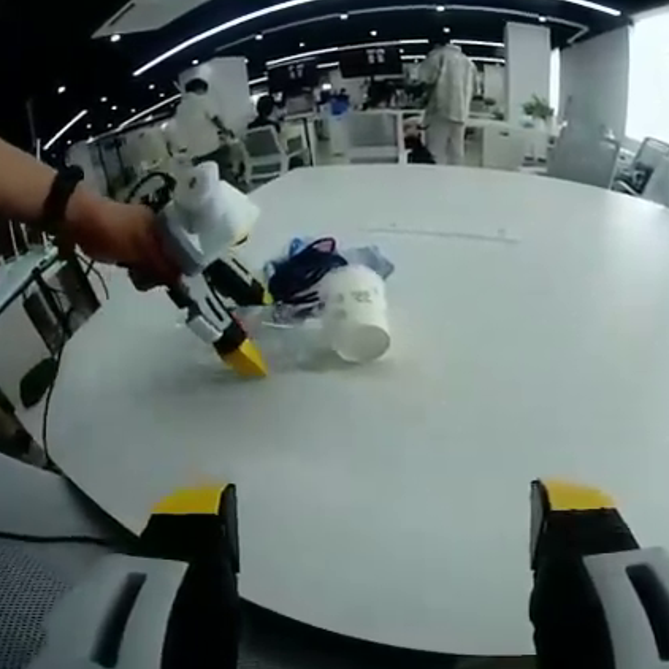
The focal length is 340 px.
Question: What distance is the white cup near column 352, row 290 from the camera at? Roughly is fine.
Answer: 0.32 metres.

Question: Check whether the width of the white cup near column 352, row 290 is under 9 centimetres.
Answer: Yes.

